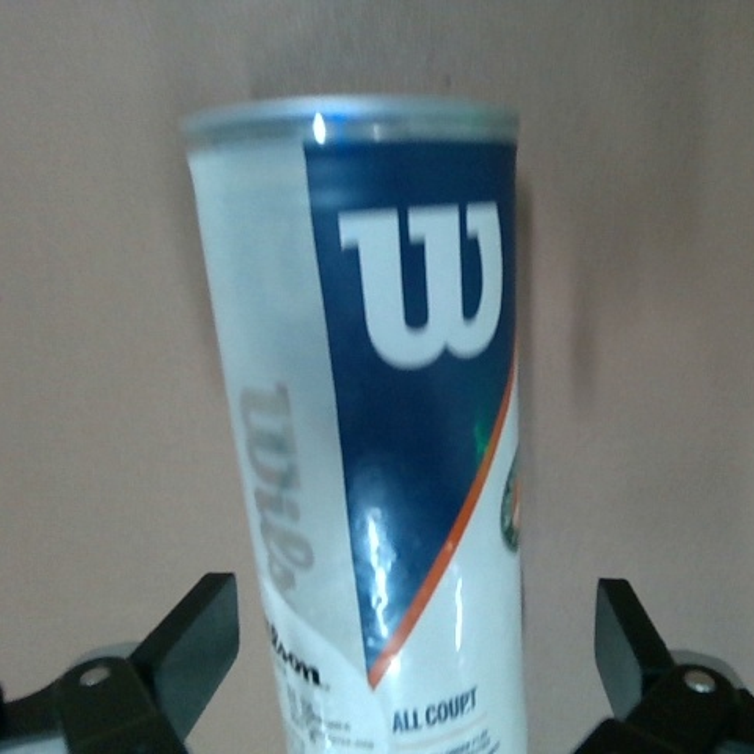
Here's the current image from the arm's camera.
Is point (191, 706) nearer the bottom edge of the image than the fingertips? yes
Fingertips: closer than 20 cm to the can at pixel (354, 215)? yes
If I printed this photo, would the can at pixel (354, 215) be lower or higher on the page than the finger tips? higher
